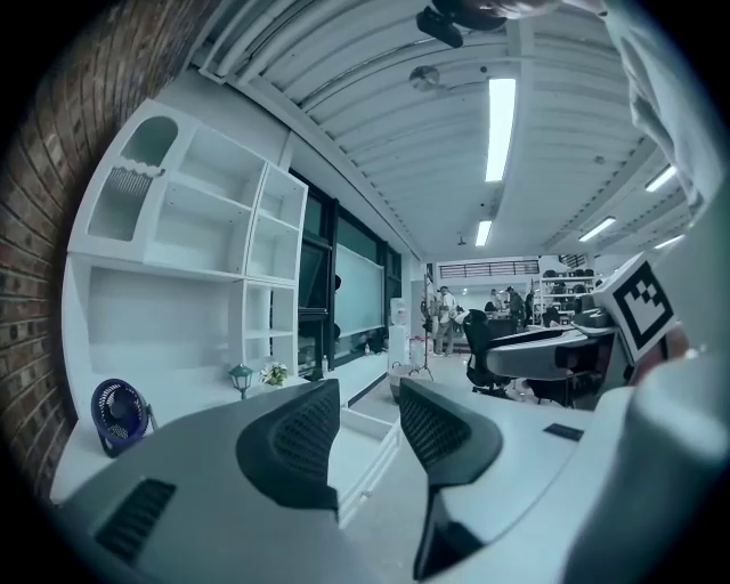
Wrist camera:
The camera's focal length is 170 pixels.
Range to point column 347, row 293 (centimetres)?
around 244 centimetres
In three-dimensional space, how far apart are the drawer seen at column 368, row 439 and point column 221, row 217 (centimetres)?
around 121 centimetres
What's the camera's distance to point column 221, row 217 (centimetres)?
around 67 centimetres
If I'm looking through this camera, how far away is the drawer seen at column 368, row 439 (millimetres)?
around 550 millimetres
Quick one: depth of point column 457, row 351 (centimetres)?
around 390 centimetres
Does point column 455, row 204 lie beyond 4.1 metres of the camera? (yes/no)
no
